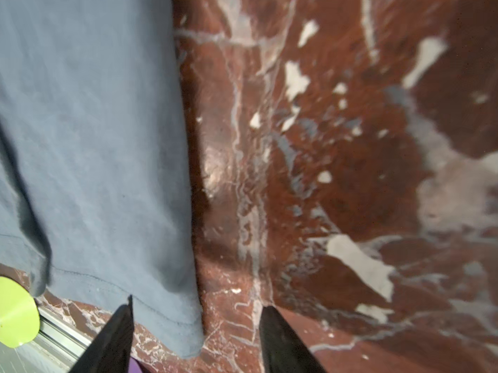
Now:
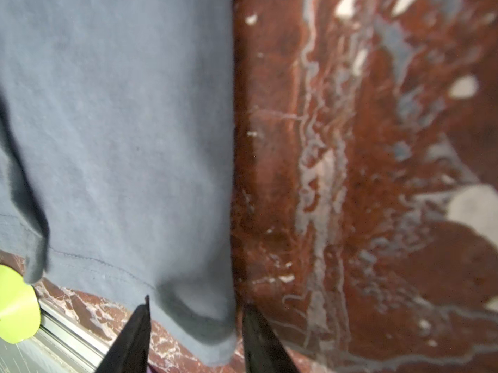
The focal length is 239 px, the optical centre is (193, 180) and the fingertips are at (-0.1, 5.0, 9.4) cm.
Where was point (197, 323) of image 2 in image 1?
[173, 325]
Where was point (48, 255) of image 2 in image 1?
[50, 272]
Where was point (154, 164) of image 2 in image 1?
[135, 209]
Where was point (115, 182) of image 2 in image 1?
[106, 218]
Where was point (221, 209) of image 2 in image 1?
[183, 245]
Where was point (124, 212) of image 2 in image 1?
[113, 241]
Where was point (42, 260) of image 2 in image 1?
[45, 276]
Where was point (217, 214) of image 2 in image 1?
[180, 248]
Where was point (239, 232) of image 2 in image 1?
[201, 257]
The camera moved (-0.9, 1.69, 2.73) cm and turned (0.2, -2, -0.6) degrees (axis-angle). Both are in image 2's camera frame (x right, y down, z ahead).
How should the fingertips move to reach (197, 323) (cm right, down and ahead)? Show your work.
Same point in image 1: (173, 325)
Lens distortion: small
With the camera's turn undone = (173, 325) rotated by (-0.2, 2, 0.6) degrees = (180, 326)
Disparity in x = 180 - 197 = -17 px
Pixels from centre = 180 - 193 = -13 px
Depth = (focal length · move right - pixels from centre · move ahead) / disparity = (239 · (-0.9) - (-13) · 2.73) / (-17) = (-215.1 - (-35.49)) / (-17) = -179.61 / (-17) = 10.6 cm
Right of the camera ≈ 0.1 cm
Down from the camera ≈ 6.0 cm
From the fingertips = (right, down, depth) - fingertips = (0.1, 6.0, 10.6) - (-0.1, 5.0, 9.4) = (0.2, 1.0, 1.2) cm
Between the fingers? maybe
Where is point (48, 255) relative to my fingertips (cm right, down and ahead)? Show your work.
Same point in image 1: (50, 272)
Lens distortion: small, but non-square pixels can throw off triangulation
Depth ≈ 13.2 cm
Right of the camera ≈ -8.1 cm
Down from the camera ≈ 3.9 cm
From the fingertips = (right, down, depth) - fingertips = (-8.1, 3.9, 13.2) - (-0.1, 5.0, 9.4) = (-8.0, -1.1, 3.8) cm
Between the fingers? no
